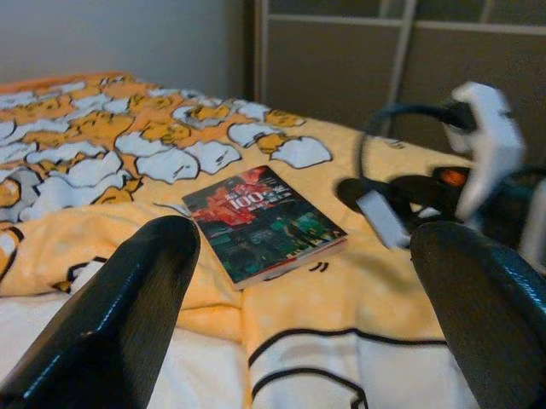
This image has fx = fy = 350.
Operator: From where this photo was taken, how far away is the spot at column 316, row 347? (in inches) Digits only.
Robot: 11.1
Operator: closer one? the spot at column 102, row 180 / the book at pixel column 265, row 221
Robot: book at pixel column 265, row 221
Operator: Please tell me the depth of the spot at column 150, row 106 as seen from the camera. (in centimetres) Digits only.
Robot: 89.0
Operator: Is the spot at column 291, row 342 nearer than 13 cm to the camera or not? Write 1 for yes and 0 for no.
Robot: 0
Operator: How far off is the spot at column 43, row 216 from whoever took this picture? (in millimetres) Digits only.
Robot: 457
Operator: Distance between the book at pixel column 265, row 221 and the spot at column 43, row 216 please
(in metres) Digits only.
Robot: 0.298
